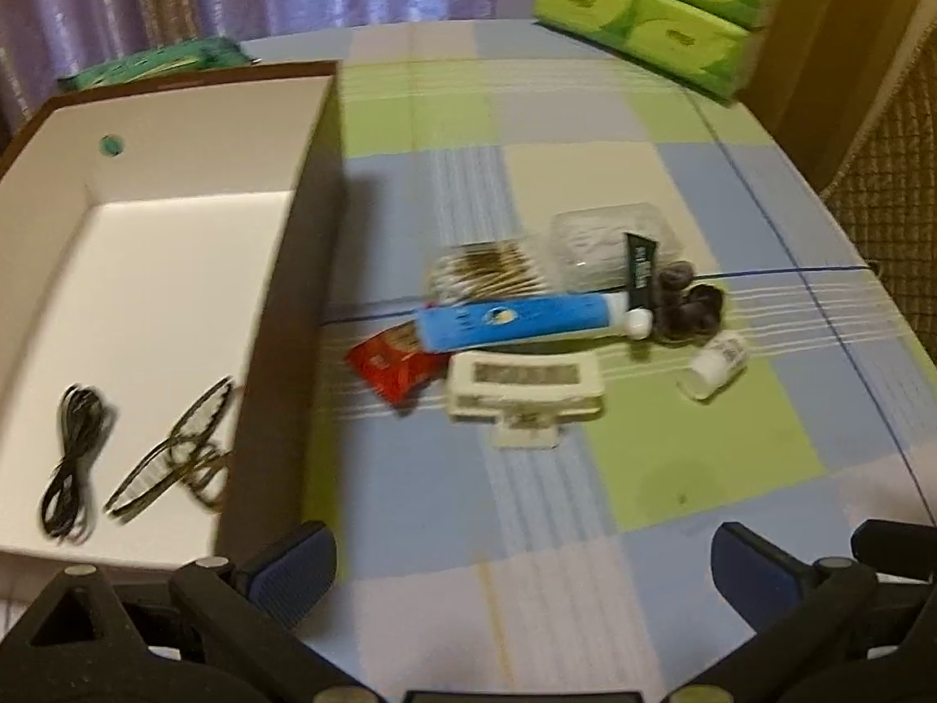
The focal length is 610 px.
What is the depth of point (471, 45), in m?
0.605
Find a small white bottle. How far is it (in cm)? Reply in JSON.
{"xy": [723, 357], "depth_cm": 36.7}
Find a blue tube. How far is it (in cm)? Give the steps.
Location: (461, 327)
Edges: (417, 331), (624, 311)
Size in the image = √((624 − 417)² + (331 − 311)²) = 208 px
Real size ≈ 12.9 cm
Distance = focal length × real size / size in the image = 610 × 12.9 / 208 = 37.8 cm
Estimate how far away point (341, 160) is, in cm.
39.2
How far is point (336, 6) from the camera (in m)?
1.226
